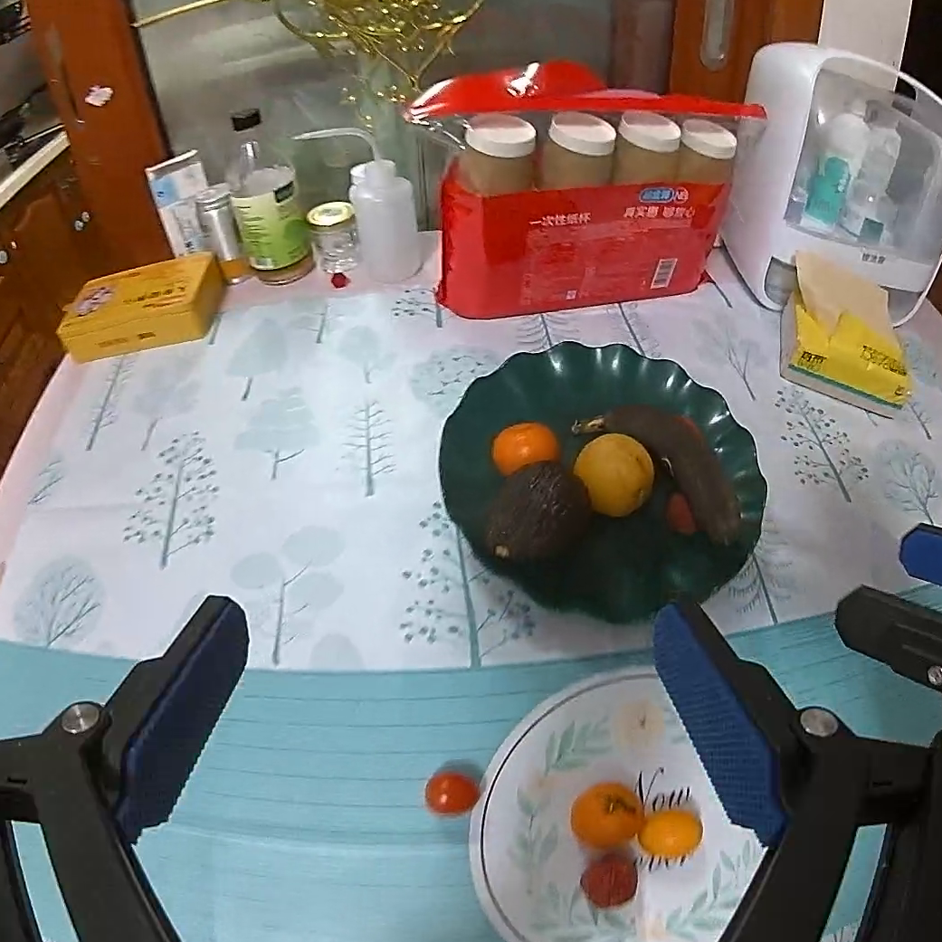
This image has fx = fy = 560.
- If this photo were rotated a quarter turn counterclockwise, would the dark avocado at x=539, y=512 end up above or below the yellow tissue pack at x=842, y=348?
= below
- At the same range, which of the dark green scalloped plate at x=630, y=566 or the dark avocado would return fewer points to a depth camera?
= the dark avocado
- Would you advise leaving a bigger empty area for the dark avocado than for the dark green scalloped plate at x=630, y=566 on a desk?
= no
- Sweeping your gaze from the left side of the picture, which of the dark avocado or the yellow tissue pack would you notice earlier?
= the dark avocado
